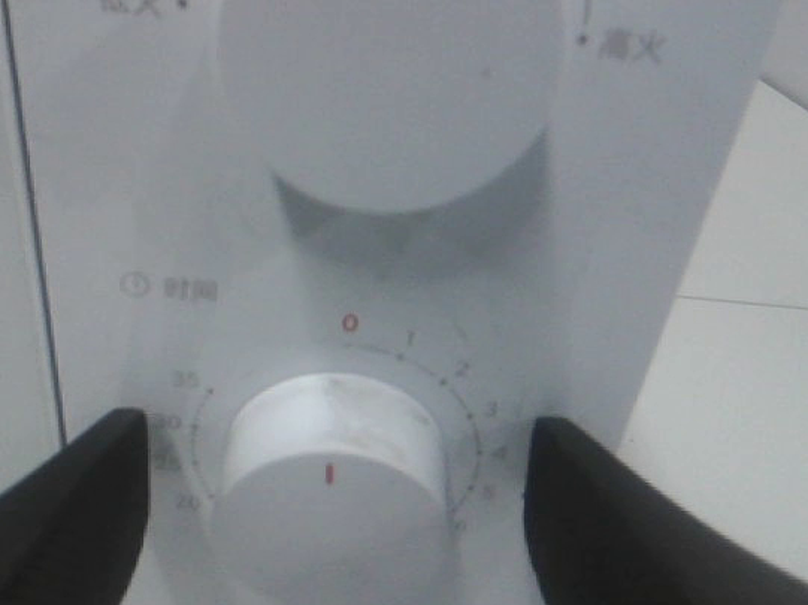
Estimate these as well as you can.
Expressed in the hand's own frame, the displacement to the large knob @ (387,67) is 0 cm to the right, 6 cm up and 2 cm back.
